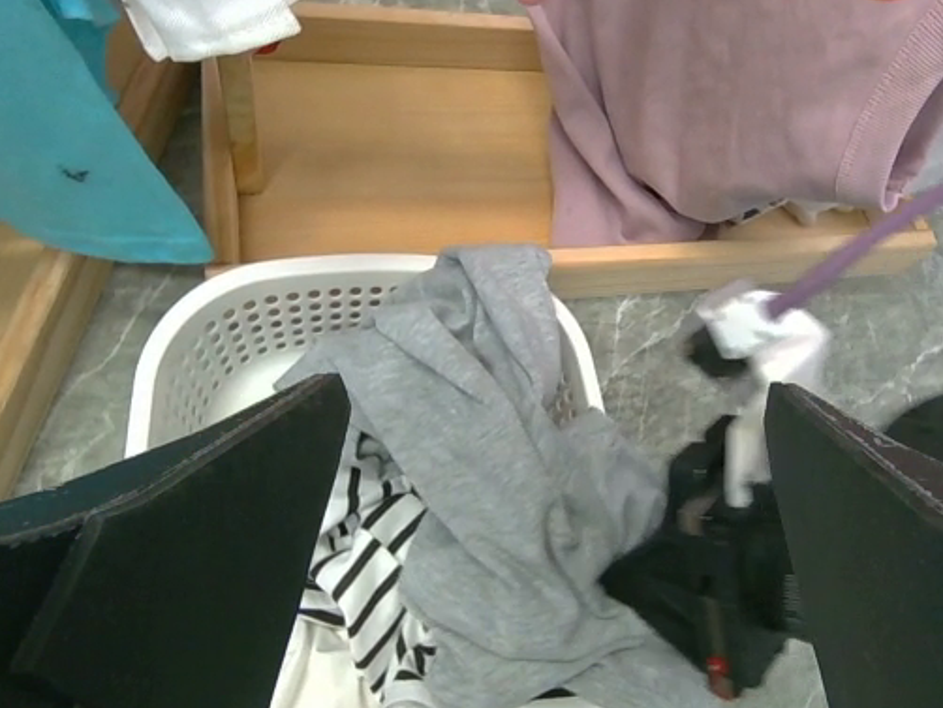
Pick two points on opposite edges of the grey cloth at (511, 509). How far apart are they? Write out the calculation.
Real size ≈ 23.0 cm
Endpoints: (403, 286), (607, 707)
Size in pixels = √((607 - 403)² + (707 - 286)²) = 468 px
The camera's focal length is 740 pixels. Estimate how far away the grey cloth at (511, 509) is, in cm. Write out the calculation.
Depth = focal length × real size / size in pixels = 740 × 23.0 / 468 = 36.4 cm
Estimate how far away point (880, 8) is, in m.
0.320
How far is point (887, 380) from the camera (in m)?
0.617
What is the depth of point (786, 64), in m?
0.371
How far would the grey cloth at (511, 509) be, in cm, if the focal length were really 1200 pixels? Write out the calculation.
Depth = focal length × real size / size in pixels = 1200 × 23.0 / 468 = 59.0 cm
